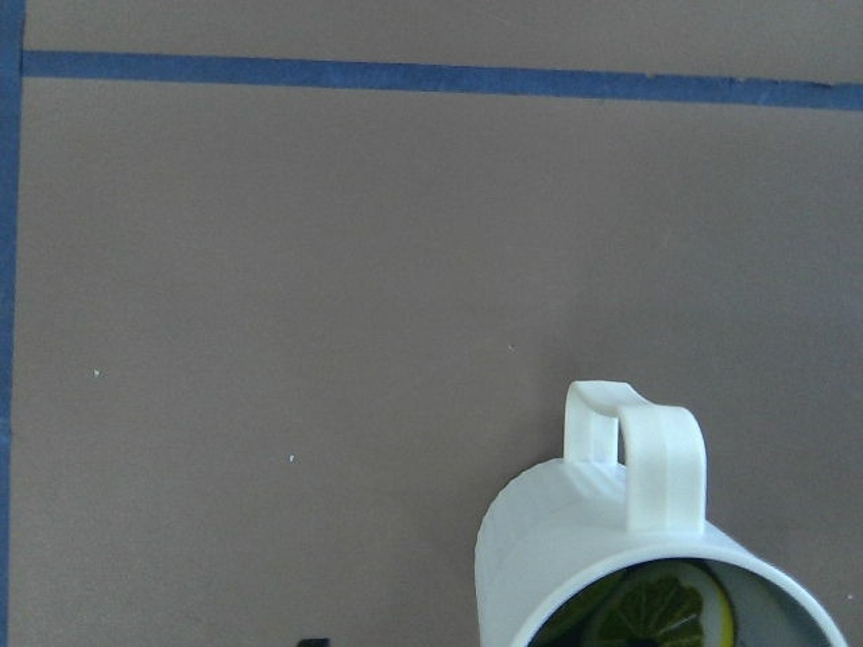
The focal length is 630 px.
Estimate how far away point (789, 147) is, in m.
0.229
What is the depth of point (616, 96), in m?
0.229
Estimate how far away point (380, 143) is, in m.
0.230
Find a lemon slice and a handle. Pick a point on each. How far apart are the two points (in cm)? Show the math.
Lemon slice: at (669, 603), depth ≈ 19.5 cm
Handle: at (666, 461), depth ≈ 14.8 cm
Offset across the image ≈ 5.7 cm
Depth offset = 19.5 - 14.8 = 4.7 cm
Straight-line distance = √(offset across the image² + depth offset²) = √(5.7² + 4.7²) = 7.4 cm
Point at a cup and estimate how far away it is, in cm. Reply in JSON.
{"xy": [583, 518], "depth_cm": 16.7}
